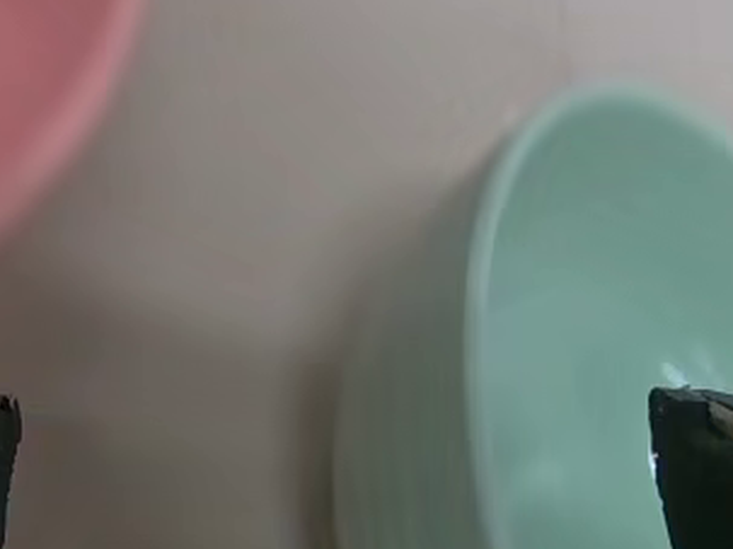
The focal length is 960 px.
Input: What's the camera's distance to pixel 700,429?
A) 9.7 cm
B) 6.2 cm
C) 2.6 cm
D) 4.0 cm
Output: A
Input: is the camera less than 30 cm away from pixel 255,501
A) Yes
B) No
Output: A
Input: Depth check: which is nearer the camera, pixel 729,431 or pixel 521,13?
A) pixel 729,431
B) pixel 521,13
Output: A
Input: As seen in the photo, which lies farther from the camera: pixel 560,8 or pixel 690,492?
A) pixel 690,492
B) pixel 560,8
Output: B
